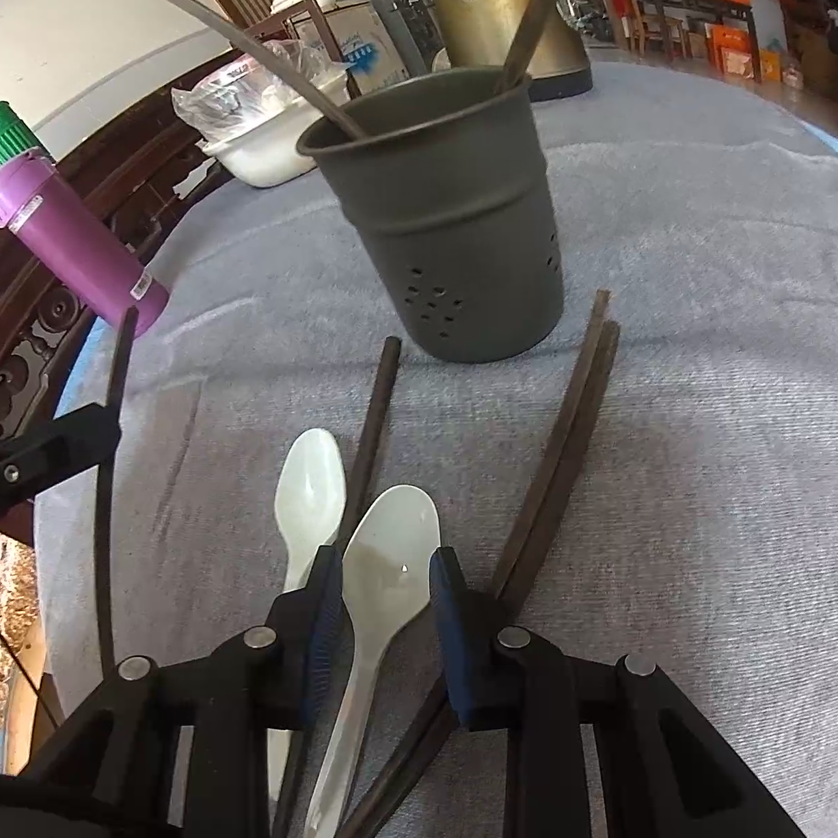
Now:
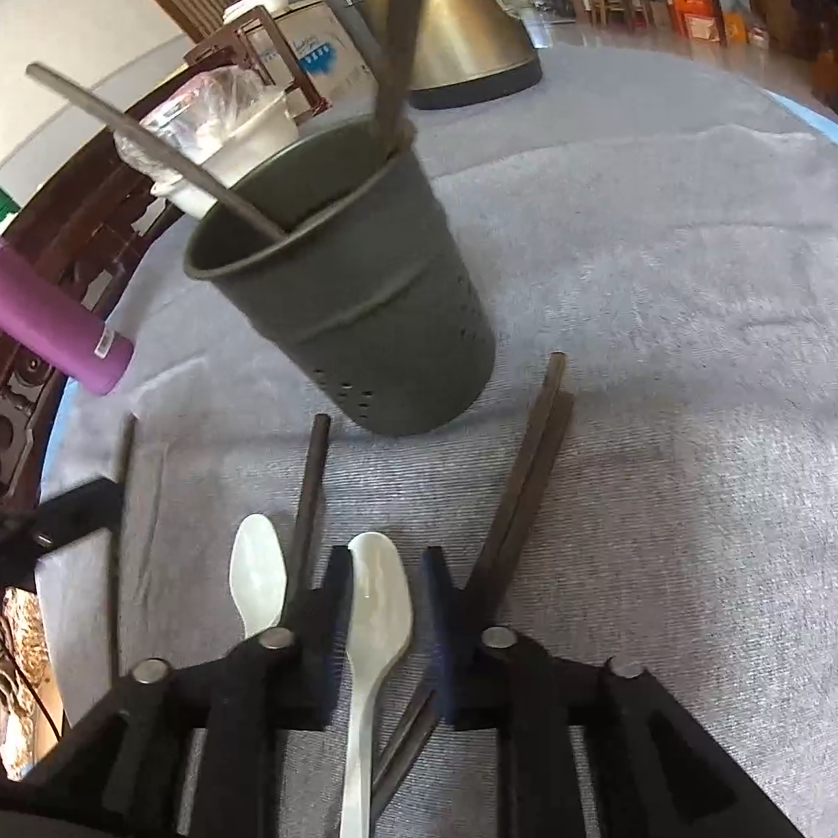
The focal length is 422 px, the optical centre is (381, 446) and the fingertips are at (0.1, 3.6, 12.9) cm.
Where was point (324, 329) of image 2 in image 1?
[428, 224]
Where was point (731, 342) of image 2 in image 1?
[773, 310]
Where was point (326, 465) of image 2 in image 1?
[395, 386]
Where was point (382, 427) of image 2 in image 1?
[458, 352]
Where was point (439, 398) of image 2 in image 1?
[522, 324]
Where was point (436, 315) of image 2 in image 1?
[532, 235]
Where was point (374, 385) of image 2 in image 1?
[467, 295]
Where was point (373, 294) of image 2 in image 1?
[481, 198]
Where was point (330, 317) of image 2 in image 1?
[437, 212]
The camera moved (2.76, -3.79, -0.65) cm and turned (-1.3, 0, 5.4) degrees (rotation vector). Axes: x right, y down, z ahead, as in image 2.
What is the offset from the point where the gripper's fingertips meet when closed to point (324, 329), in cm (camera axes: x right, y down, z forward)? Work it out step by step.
Match in image 1: (428, 224)
Lens distortion: too large to triangulate
Depth ≈ 12.2 cm
Right of the camera = (x - centre x) * depth / focal length = (324 - 381) * 12.2 / 422 = -1.6 cm
Down from the camera = (y - centre y) * depth / focal length = (329 - 446) * 12.2 / 422 = -3.4 cm
From the fingertips = (right, down, depth) - fingertips = (-1.6, -3.4, 12.2) - (0.1, 3.6, 12.9) = (-1.7, -7.0, -0.7) cm
Would the fingertips close on that exact spot? no
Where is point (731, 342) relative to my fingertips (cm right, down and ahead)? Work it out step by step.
Match in image 1: (773, 310)
Lens distortion: too large to triangulate
Depth ≈ 12.6 cm
Right of the camera ≈ 14.6 cm
Down from the camera ≈ -4.4 cm
From the fingertips = (right, down, depth) - fingertips = (14.6, -4.4, 12.6) - (0.1, 3.6, 12.9) = (14.5, -8.0, -0.3) cm
Would the fingertips close on that exact spot? no
